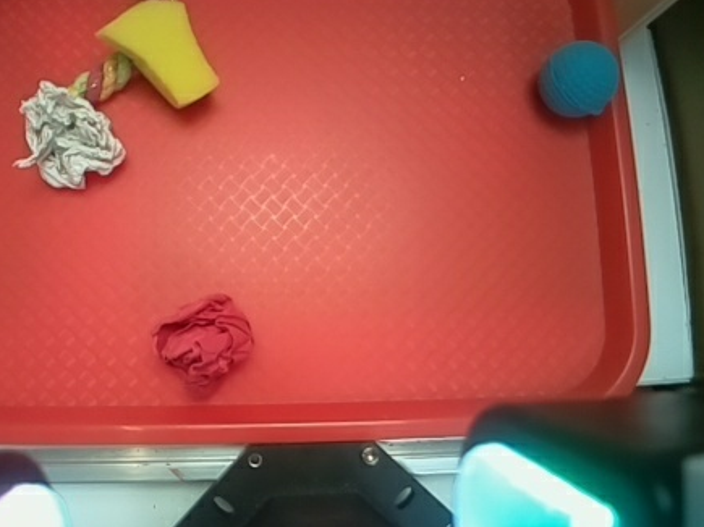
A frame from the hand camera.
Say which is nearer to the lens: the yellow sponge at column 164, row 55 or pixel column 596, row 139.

Looks like the yellow sponge at column 164, row 55.

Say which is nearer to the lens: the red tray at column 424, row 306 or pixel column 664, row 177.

Looks like the red tray at column 424, row 306.

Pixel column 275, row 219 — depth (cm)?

Looks like 29.5 cm.

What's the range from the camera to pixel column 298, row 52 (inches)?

It's 12.2 in away.

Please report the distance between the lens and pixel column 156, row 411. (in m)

It's 0.266 m away.

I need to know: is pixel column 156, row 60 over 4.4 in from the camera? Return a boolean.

True

